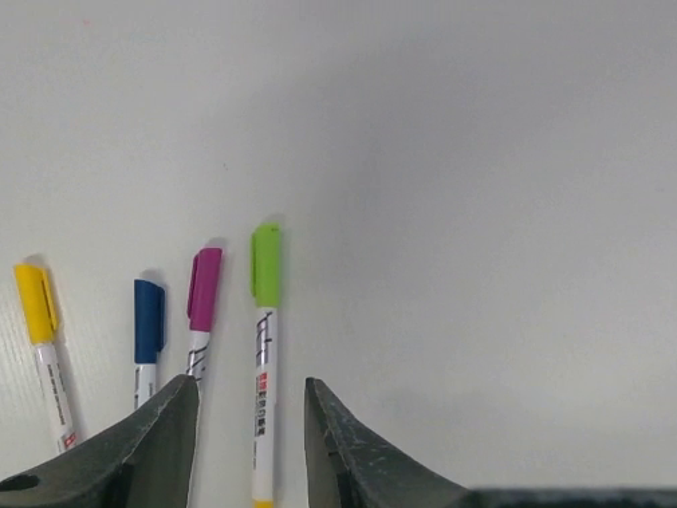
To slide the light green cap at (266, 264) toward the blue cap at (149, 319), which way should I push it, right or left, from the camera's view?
left
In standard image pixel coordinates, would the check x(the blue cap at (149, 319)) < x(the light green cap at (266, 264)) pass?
yes
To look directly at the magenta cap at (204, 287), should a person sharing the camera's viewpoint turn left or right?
left
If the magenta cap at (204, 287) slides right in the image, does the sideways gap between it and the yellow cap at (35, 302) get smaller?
no
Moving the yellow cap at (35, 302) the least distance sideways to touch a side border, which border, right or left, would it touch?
left
